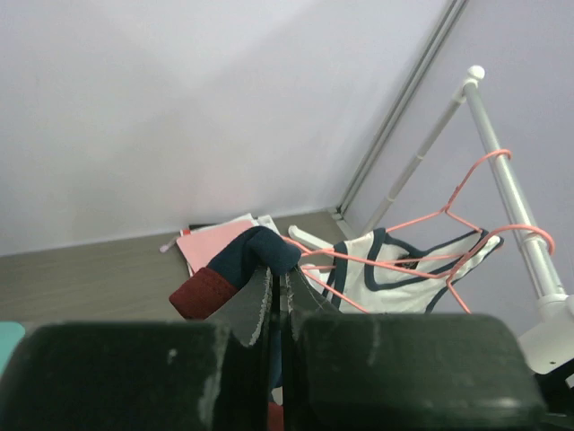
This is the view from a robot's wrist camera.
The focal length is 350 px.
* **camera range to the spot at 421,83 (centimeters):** 90.5
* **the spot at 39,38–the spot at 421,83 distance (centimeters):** 81.5
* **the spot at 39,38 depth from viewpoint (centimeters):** 49.5
